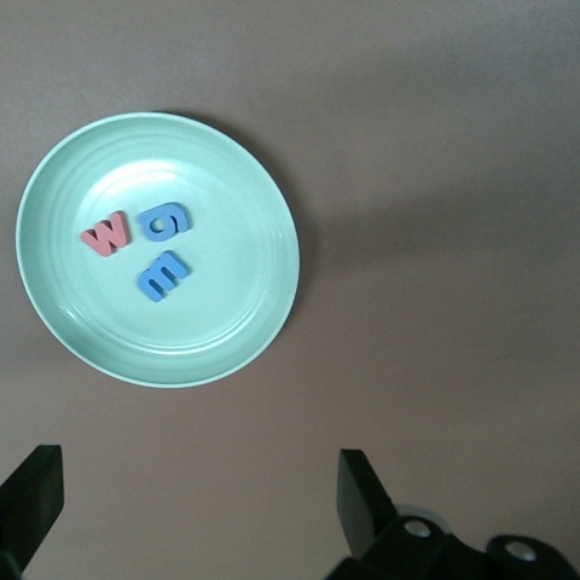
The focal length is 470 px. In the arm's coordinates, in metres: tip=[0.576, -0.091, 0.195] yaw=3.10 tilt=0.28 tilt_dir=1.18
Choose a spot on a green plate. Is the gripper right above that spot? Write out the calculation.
Green plate: pixel (239, 326)
Where the gripper would land: (242, 288)
Offset right in the picture ≈ -0.002 m
Offset up in the picture ≈ -0.029 m
Picture right, in the arm's axes = (cos(yaw), sin(yaw)) = (cos(3.10), sin(3.10)) = (-0.999, 0.042)
Picture up, in the arm's axes = (-sin(yaw), cos(yaw)) = (-0.042, -0.999)
Move = offset right × picture right + offset up × picture up = -0.002 × (-0.999, 0.042) + (-0.029) × (-0.042, -0.999) = (0.003, 0.029) m
Target = tip + move = (0.576, -0.091) + (0.003, 0.029) = (0.579, -0.062) m
Distance to move = √(0.003² + 0.029²) = 0.029 m
Lined up (within 0.02 m)? 0.029 ≥ 0.02, so no
